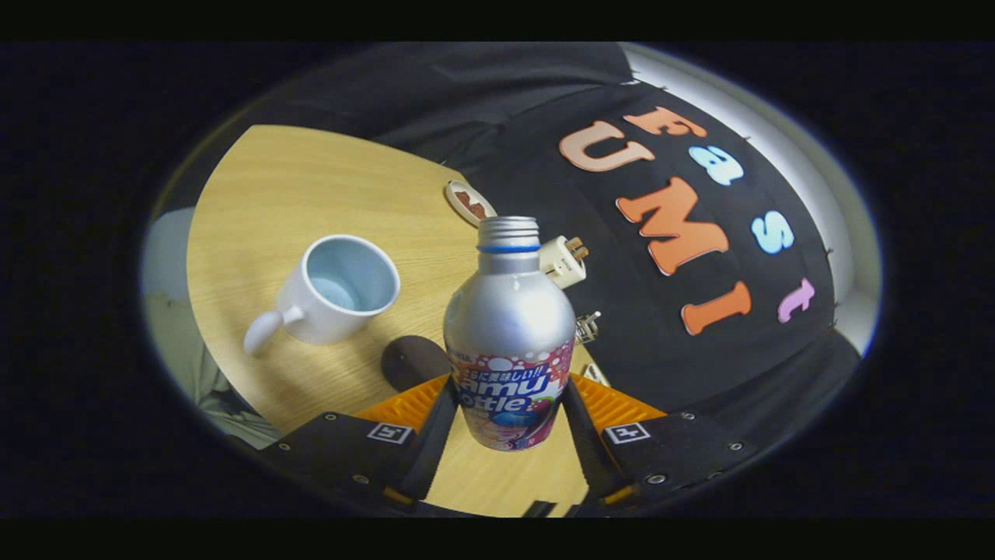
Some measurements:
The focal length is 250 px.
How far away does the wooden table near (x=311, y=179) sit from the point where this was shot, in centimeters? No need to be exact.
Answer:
About 25 cm.
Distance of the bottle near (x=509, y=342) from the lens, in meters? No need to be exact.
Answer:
About 0.10 m.
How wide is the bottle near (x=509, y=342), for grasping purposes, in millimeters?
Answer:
About 64 mm.
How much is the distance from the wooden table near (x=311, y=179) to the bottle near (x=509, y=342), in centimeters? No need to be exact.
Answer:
About 39 cm.
